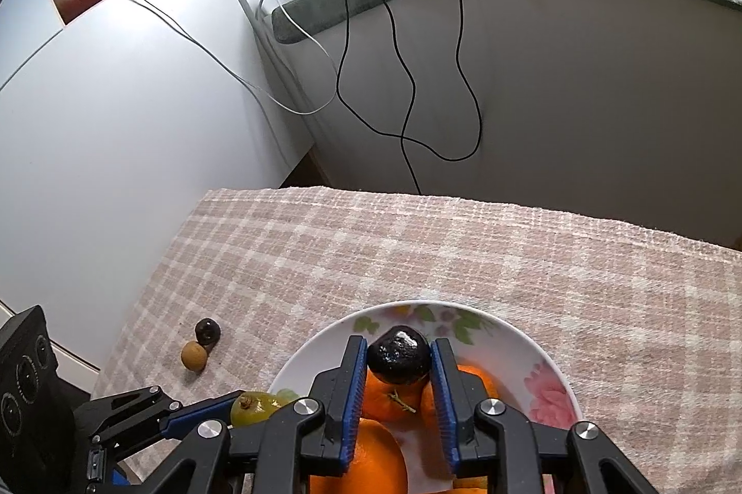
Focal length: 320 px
- If something struck the flowered plate at (x=531, y=383) on its right as seen in the photo, would the flowered plate at (x=531, y=383) move toward the middle or the edge of the frame?
= the middle
- From the viewpoint of someone facing the lens, which side is the dark round fruit at (x=399, y=353) on when compared to the green fruit at (x=253, y=407), left or right?
= left
- Which way, left or right, should the view swing so the shot moves off the green fruit at (x=253, y=407) and onto the dark round fruit at (x=399, y=353)?
= right
- One statement says the flowered plate at (x=531, y=383) is right of the image centre; another says it is left. Which should be accepted, the first or the second?
= the first
